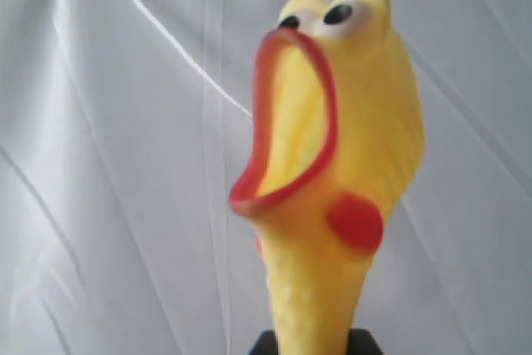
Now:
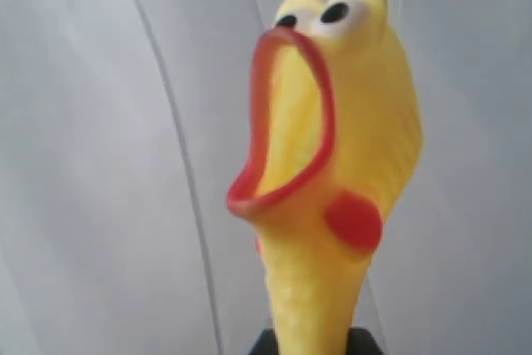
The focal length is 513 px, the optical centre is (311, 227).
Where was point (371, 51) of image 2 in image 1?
moved
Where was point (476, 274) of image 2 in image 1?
out of view
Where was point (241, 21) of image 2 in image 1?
[153, 336]
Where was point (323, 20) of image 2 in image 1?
moved
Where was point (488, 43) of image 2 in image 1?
[371, 311]
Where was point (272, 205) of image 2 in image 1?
moved
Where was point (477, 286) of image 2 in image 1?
out of view
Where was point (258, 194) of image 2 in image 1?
moved
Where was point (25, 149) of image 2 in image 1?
out of view
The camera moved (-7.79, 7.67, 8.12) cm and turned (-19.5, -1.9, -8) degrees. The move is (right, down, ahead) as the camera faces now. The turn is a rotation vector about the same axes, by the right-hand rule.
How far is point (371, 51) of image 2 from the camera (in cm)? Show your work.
Match in image 1: it moved, so can't triangulate
Depth by eye ≈ 10.2 cm
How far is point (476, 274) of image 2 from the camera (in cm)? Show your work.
Match in image 1: out of view, so can't triangulate
Depth by eye ≈ 47.2 cm
